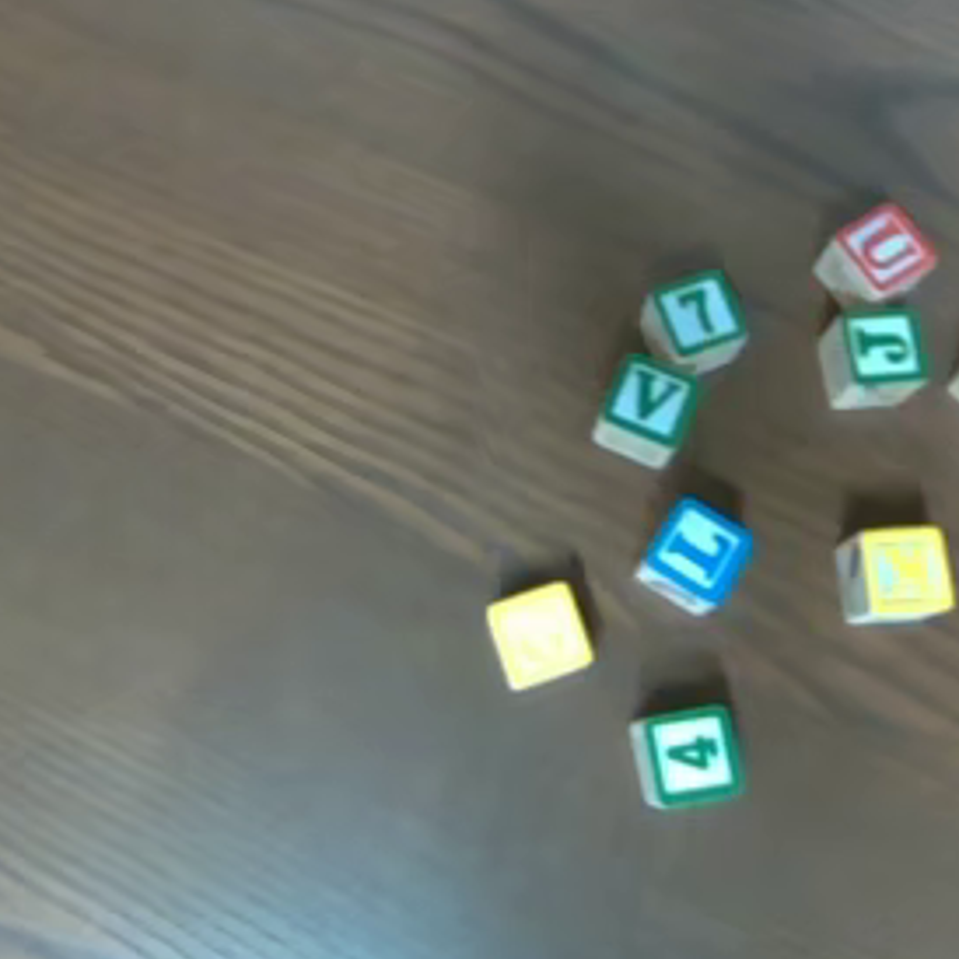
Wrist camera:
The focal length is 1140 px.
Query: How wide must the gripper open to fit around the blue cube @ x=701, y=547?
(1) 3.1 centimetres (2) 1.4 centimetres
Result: (1)
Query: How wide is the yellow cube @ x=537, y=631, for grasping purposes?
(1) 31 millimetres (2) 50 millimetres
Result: (1)
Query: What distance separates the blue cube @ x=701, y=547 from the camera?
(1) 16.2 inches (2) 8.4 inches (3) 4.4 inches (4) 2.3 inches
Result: (1)
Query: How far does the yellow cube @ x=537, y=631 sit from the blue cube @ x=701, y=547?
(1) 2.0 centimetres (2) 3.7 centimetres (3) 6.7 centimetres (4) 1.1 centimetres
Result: (3)
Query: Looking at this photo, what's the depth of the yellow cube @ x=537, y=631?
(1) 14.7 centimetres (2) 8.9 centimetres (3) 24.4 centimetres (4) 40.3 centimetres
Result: (4)
